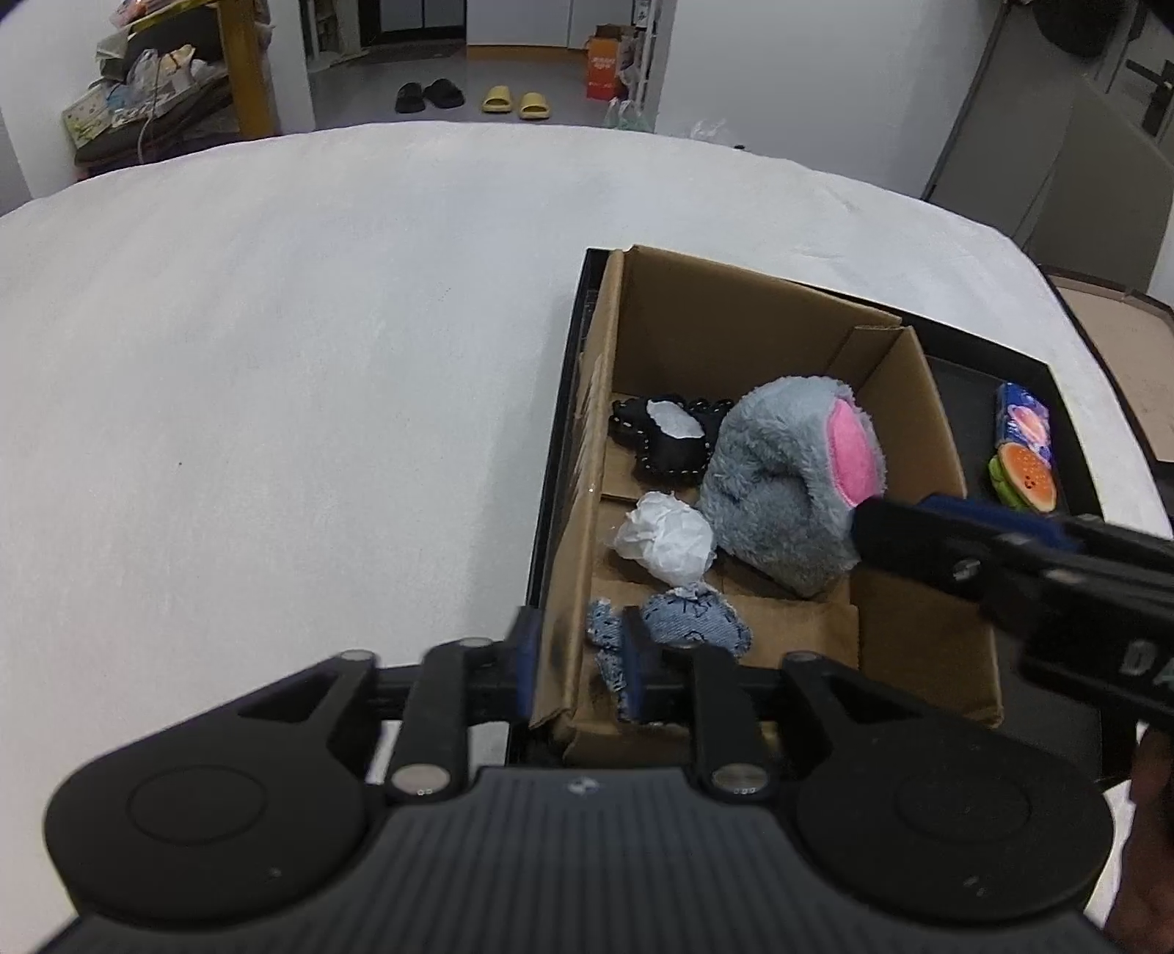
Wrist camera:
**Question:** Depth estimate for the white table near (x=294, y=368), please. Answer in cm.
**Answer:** Depth: 28.8 centimetres.

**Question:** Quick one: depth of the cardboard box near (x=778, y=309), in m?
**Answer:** I'd say 0.220 metres.

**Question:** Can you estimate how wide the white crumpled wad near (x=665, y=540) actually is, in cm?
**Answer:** Just about 3.6 centimetres.

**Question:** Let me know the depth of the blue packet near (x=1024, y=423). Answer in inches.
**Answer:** Its depth is about 11.2 inches.

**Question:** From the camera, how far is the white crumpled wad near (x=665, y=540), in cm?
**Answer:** About 20.1 centimetres from the camera.

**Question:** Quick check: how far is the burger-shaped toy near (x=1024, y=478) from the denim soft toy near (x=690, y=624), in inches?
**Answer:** Around 9.7 inches.

